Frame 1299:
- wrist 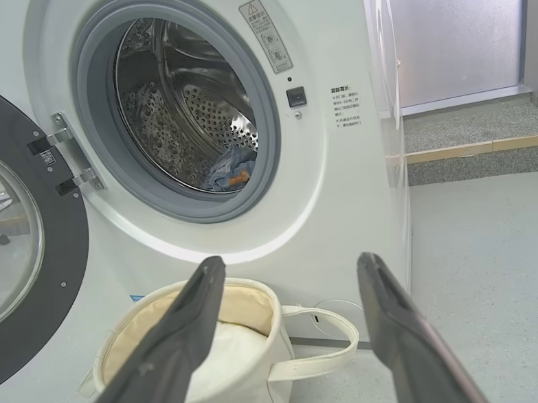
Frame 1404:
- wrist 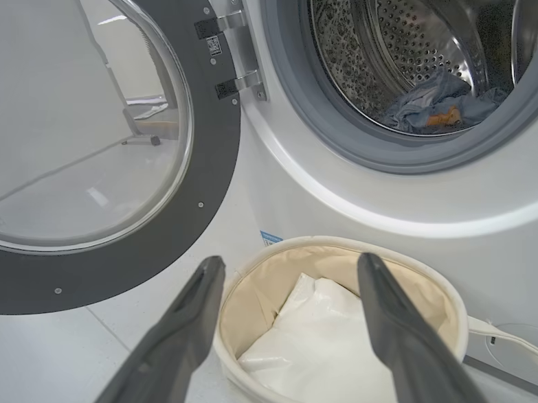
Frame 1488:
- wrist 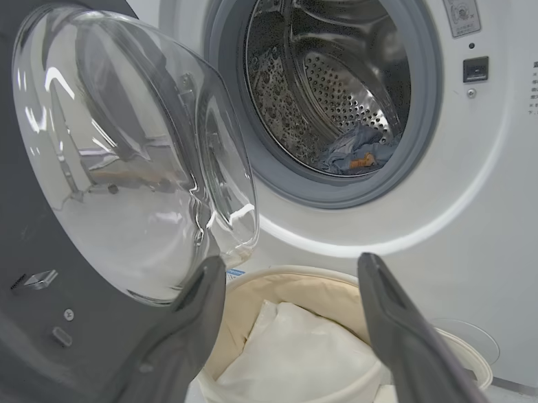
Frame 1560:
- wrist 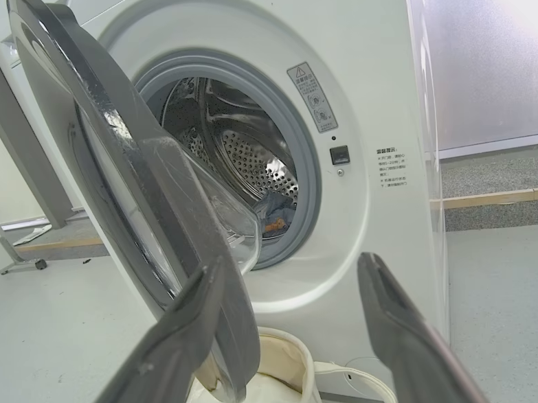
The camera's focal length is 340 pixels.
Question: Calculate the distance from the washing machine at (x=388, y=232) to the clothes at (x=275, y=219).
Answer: around 256 mm

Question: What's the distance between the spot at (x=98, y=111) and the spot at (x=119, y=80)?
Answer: around 26 mm

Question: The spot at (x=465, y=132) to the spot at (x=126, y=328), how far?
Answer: around 1387 mm

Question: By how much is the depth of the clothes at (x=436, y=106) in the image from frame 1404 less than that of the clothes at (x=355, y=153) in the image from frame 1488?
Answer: 123 mm

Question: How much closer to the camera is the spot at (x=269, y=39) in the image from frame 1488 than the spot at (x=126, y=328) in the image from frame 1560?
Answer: 403 mm

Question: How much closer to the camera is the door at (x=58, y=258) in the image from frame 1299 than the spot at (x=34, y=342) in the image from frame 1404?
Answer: 241 mm

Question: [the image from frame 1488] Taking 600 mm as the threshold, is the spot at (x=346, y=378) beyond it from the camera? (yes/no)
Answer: no

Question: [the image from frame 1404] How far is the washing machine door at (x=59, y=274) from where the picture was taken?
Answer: around 416 mm

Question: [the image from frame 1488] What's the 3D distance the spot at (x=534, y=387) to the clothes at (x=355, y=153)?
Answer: around 452 mm

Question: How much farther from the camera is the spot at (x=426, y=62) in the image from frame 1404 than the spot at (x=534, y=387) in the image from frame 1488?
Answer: 227 mm

